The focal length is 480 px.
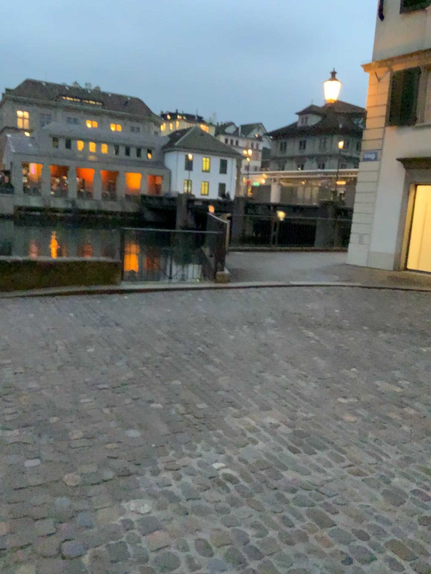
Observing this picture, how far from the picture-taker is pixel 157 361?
4340 millimetres

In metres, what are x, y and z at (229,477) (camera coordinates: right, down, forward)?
(0.07, 1.00, 2.42)

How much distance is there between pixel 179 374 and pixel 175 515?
1.95 meters

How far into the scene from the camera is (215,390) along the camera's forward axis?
146 inches

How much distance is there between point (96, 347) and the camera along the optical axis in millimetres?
4707

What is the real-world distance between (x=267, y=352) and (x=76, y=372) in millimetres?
1912

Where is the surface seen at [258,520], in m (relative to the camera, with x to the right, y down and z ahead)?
(0.19, 1.05, 2.10)

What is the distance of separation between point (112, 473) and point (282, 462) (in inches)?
35.7

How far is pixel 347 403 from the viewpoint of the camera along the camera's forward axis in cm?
351

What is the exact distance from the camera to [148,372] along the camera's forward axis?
13.2 ft

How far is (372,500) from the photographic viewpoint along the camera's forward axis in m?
2.29

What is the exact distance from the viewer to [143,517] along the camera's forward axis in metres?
2.06

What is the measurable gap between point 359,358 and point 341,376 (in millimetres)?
732

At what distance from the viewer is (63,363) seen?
4176 mm

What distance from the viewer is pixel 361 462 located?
2646 millimetres

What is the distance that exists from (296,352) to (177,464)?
2.62m

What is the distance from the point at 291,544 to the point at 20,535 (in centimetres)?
110

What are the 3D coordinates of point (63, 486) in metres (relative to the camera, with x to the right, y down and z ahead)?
(-0.72, 0.98, 2.28)
